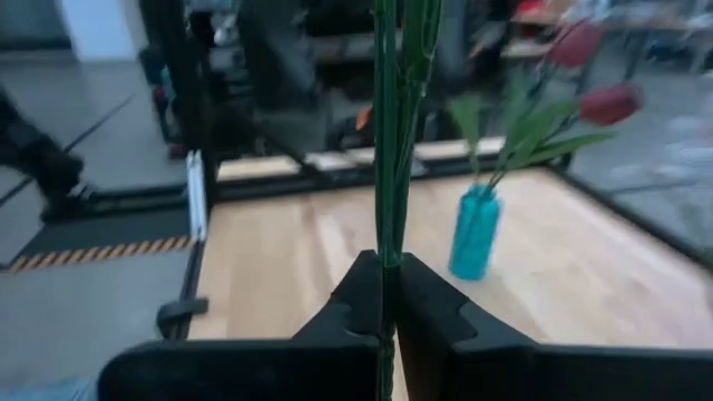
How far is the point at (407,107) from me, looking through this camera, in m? 0.088
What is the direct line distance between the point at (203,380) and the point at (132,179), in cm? 289.1
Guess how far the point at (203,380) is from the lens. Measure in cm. 3.6
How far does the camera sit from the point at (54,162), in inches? 22.7
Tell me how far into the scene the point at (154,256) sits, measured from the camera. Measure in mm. 573
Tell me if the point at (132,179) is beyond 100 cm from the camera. Yes.
